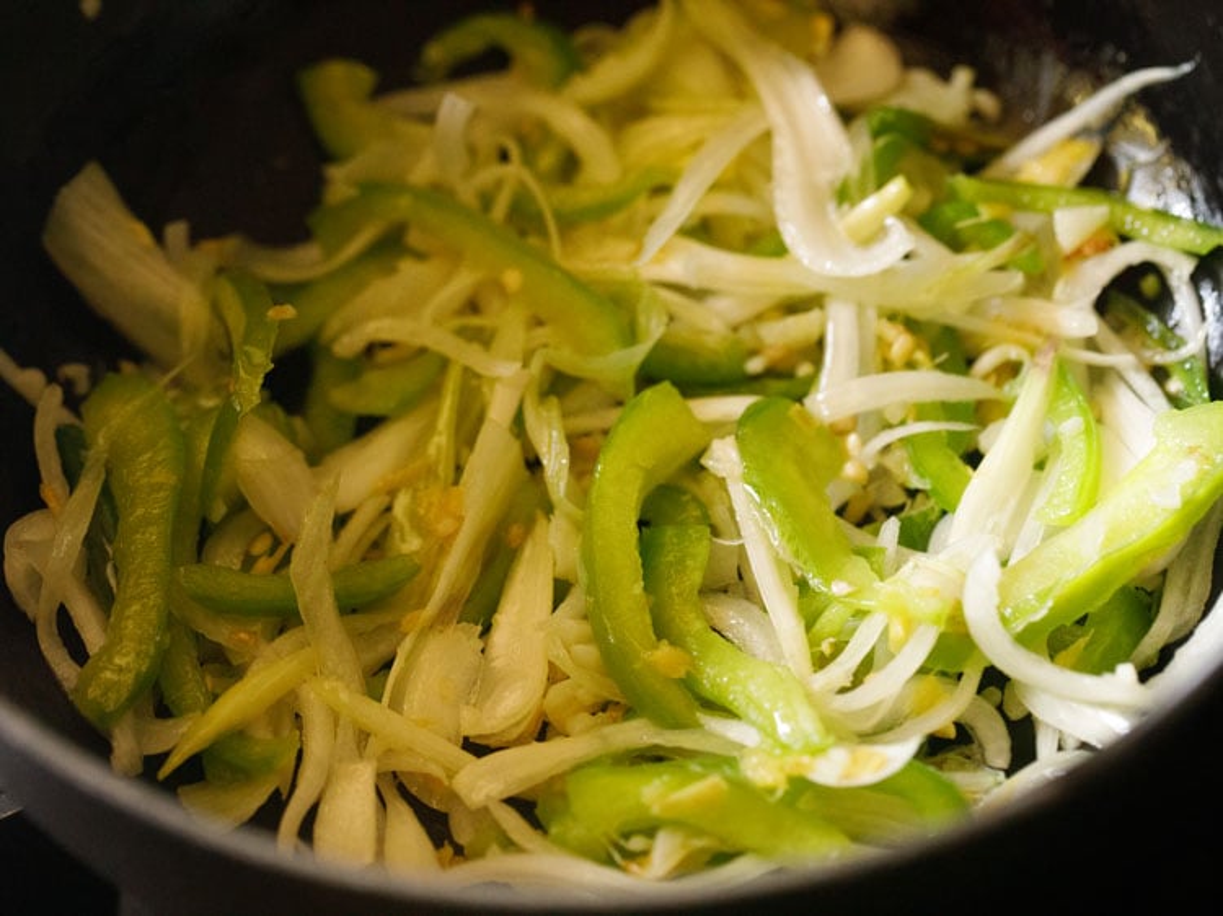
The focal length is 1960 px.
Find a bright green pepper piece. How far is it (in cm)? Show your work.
Position in the image: (134, 537)
Opposite edges: (108, 726), (144, 377)
Apparent size = sqrt((144 - 108)^2 + (726 - 377)^2) = 351 px
True size ≈ 5.8 cm
Distance = focal length * true size / apparent size = 1960 * 5.8 / 351 = 32.4 cm
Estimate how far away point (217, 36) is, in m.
0.379
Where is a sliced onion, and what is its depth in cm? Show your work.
Position in the image: (1033, 662)
Opposite edges: (964, 597), (1139, 709)
Apparent size = sqrt((1139 - 964)^2 + (709 - 597)^2) = 208 px
True size ≈ 3.2 cm
Distance = focal length * true size / apparent size = 1960 * 3.2 / 208 = 30.2 cm
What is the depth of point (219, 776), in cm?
30.9
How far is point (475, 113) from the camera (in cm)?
39.4
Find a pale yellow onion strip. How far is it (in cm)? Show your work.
Position in the image: (480, 501)
Opposite edges: (437, 618), (522, 374)
Apparent size = sqrt((522 - 437)^2 + (618 - 374)^2) = 258 px
True size ≈ 4.4 cm
Distance = focal length * true size / apparent size = 1960 * 4.4 / 258 = 33.4 cm
